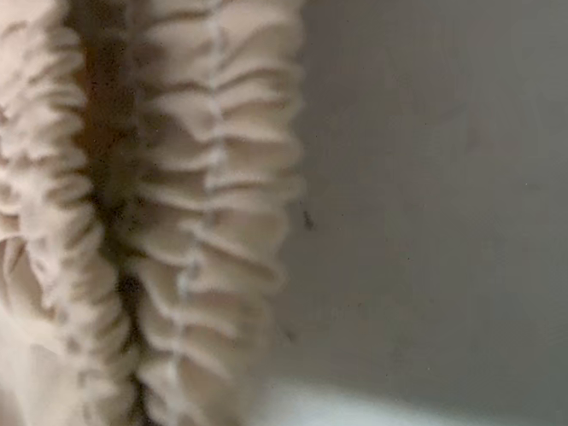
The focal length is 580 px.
Measured from the camera, the point at (485, 378) is 9.0 cm away.
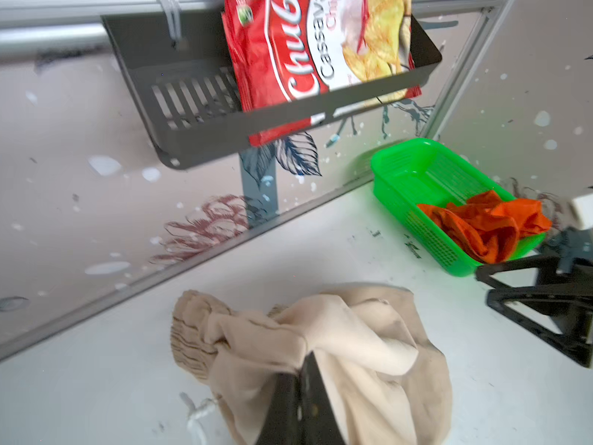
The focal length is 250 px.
Measured from the camera, the point at (544, 410) is 43.7 cm away.
